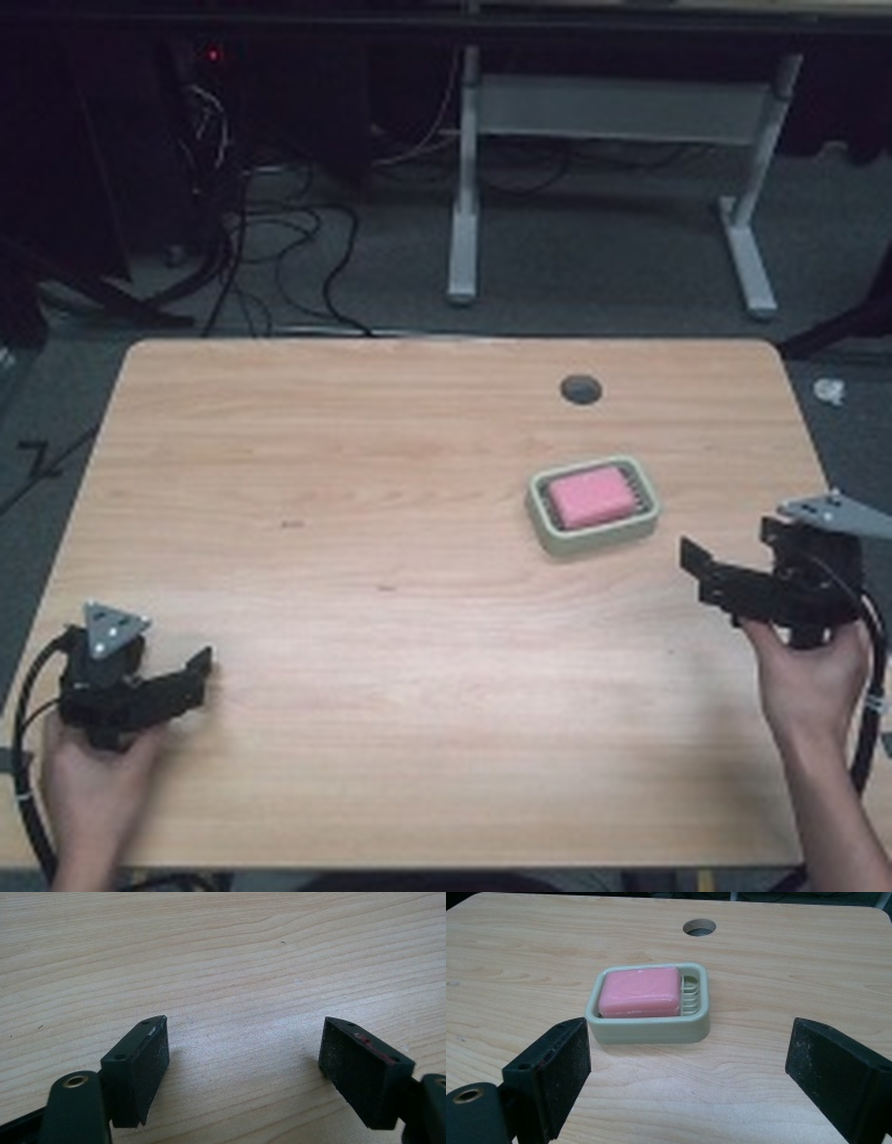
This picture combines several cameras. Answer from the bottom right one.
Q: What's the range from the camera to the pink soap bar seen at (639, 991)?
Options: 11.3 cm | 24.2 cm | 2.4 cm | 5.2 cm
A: 24.2 cm
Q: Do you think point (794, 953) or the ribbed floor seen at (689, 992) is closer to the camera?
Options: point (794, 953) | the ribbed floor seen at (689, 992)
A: the ribbed floor seen at (689, 992)
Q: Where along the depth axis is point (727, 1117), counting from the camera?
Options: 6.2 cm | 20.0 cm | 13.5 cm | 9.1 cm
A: 20.0 cm
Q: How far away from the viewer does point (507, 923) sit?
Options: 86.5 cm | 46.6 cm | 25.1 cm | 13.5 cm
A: 46.6 cm
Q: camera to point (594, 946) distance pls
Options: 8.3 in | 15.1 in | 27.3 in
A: 15.1 in
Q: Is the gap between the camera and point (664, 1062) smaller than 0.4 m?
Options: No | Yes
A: Yes
